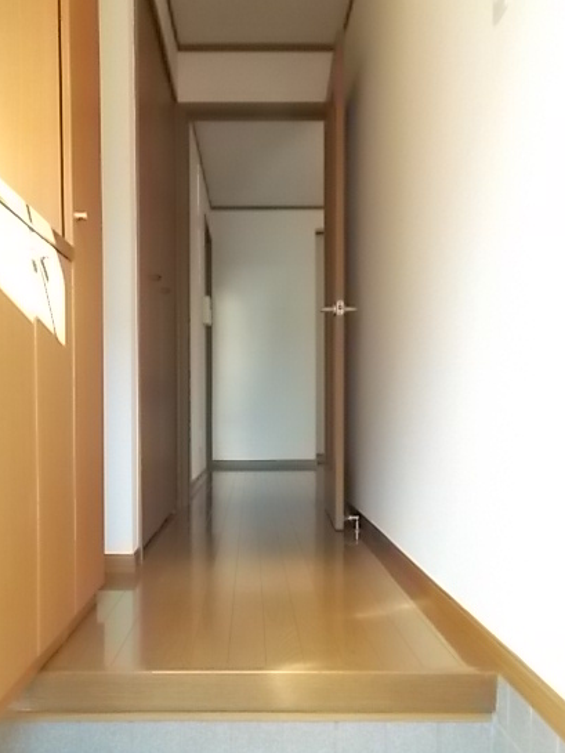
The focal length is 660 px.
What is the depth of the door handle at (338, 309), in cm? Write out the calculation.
Opposite edges: (320, 311), (356, 307)
Actual size ≈ 15.0 cm
Apparent size = √((356 - 320)² + (311 - 307)²) = 36 px
Depth = focal length · actual size / apparent size = 660 · 15.0 / 36 = 275.0 cm
